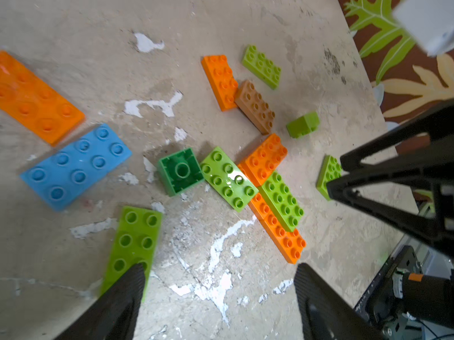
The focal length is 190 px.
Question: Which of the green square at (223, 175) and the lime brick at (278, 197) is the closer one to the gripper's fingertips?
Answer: The green square

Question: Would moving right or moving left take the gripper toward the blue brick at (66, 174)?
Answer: Left

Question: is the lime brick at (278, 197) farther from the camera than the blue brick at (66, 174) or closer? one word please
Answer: Farther

